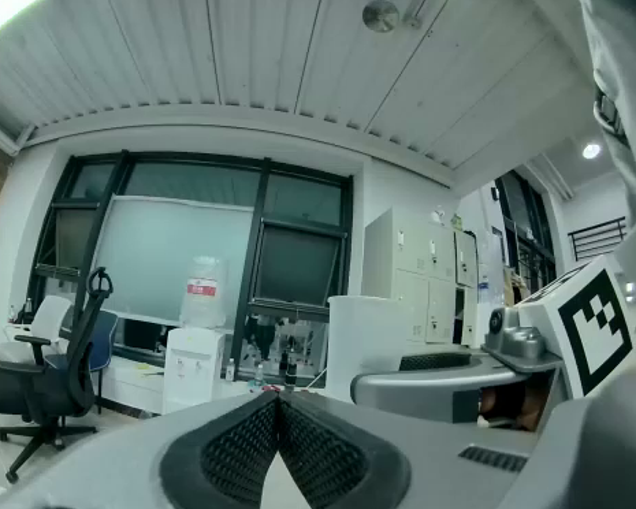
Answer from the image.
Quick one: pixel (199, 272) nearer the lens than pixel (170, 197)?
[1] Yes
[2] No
1
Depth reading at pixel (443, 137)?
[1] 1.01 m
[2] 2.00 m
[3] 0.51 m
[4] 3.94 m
2
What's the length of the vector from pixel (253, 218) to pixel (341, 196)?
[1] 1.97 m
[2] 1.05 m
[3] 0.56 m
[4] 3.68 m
2
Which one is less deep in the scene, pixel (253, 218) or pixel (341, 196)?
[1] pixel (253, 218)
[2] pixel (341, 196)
1
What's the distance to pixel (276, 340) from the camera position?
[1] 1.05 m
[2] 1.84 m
2
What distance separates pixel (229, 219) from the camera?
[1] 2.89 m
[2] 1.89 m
2
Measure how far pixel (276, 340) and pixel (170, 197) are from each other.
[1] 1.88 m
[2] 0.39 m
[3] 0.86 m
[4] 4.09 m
1
